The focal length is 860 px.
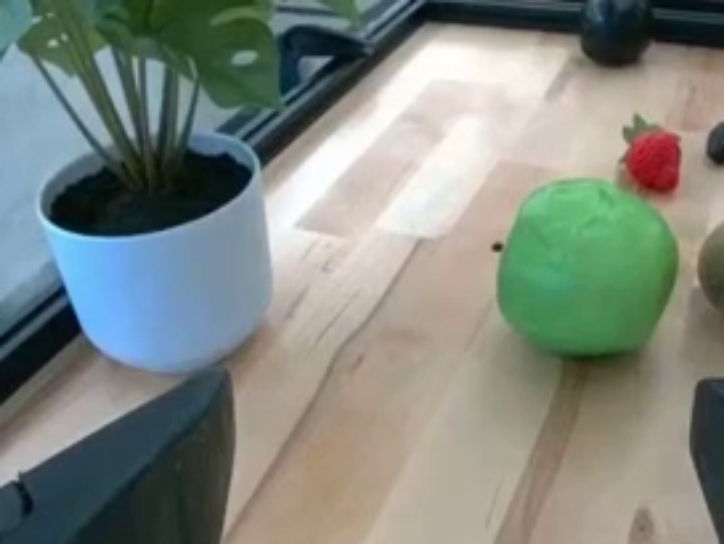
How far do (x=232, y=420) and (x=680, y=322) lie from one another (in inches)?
13.35

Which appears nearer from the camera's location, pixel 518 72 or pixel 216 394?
pixel 216 394

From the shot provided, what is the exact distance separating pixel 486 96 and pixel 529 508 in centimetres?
37.0

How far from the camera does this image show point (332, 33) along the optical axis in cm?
65.3

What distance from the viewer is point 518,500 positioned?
12.87 inches

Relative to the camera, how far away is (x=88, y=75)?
0.306 meters

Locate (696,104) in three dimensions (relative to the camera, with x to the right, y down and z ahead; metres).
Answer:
(0.231, -0.116, 0.584)

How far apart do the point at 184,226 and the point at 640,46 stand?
0.443 metres

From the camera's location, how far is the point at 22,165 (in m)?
2.487

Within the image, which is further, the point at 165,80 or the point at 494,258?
the point at 494,258

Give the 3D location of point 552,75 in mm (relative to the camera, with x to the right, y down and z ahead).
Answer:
(145, -148, 643)

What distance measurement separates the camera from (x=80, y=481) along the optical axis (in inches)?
2.98

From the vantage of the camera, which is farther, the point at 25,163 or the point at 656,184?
the point at 25,163

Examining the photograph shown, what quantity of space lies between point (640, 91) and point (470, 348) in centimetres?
30.8

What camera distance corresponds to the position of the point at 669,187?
497 mm

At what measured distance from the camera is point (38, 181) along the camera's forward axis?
2403mm

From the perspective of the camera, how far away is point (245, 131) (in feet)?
1.841
